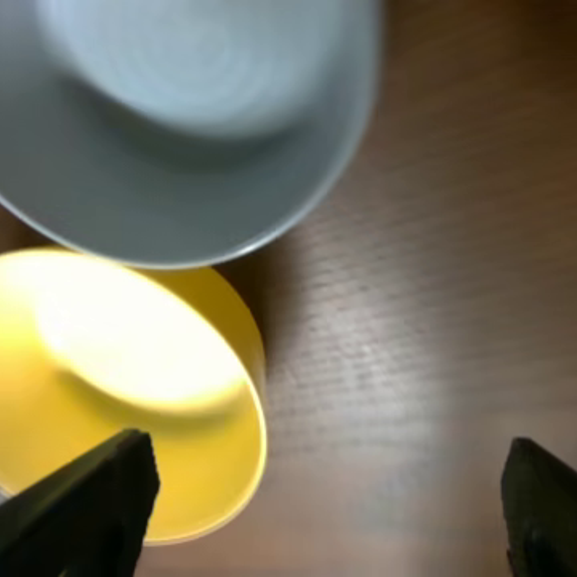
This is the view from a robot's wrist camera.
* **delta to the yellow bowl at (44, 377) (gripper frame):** 115 mm left, then 52 mm down, then 106 mm forward
